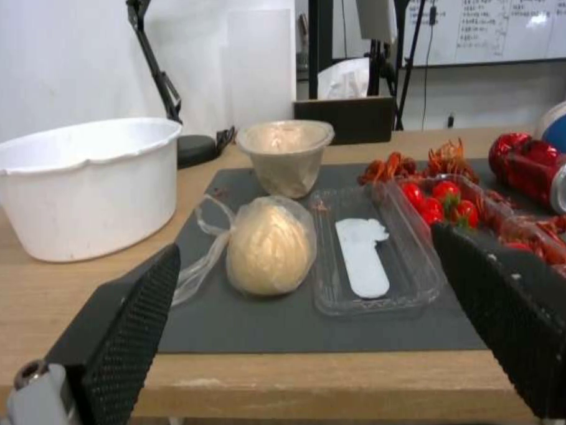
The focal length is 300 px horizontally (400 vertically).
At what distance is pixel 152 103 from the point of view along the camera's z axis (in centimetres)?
80.4

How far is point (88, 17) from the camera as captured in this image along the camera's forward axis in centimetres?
74.6

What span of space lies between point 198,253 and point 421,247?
0.23 meters

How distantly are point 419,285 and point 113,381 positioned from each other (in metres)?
0.25

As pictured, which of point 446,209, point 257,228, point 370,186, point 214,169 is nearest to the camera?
point 257,228

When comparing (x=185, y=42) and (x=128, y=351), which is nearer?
(x=128, y=351)

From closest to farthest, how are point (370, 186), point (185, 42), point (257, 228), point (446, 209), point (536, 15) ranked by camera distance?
1. point (257, 228)
2. point (446, 209)
3. point (370, 186)
4. point (185, 42)
5. point (536, 15)

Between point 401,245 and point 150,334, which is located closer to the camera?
point 150,334

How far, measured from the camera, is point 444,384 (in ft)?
0.66

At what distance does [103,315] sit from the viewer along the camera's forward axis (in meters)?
0.08

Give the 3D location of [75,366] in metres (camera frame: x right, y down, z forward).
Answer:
(-0.045, 0.025, 0.064)

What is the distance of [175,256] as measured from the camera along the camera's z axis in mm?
111

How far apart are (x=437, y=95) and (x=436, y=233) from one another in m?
2.97

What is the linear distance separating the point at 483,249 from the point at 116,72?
0.89 meters

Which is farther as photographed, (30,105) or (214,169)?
(30,105)

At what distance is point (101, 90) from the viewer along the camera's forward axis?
2.605 feet

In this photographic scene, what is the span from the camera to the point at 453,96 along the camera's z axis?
2.68 metres

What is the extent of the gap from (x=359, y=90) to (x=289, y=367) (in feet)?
2.03

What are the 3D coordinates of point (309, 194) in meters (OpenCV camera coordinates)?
(0.040, -0.020, 0.471)

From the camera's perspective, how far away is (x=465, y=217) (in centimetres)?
33.2

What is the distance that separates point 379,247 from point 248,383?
0.609ft

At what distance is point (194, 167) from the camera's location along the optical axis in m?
0.63

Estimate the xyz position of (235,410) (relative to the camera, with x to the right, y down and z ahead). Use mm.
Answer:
(-33, 103, 209)
